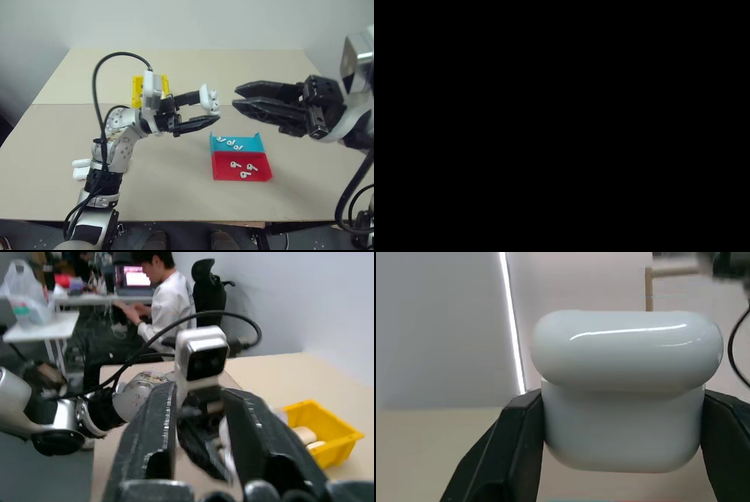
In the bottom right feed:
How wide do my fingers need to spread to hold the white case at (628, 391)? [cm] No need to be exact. Somewhere near 5 centimeters.
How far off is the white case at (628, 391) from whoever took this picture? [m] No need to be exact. Roughly 0.08 meters.
